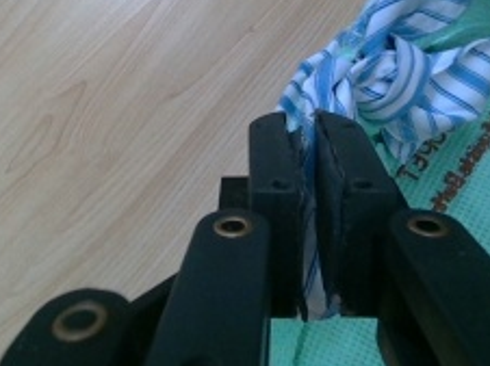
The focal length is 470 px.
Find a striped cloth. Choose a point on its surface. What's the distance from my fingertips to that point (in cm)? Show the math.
Where the fingertips would meet: pixel (291, 157), depth ≈ 11.4 cm
Striped cloth: pixel (413, 92), depth ≈ 13.4 cm
Ahead = object depth - fingertip depth = 13.4 - 11.4 = 2.0 cm
Right of the fingertips ≈ 3.6 cm
Down from the fingertips ≈ -1.7 cm
Distance = √(ahead² + right² + down²) = √(2.0² + 3.6² + (-1.7)²) = 4.5 cm
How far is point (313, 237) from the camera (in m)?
0.093
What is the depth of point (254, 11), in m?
0.265
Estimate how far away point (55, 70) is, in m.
0.265
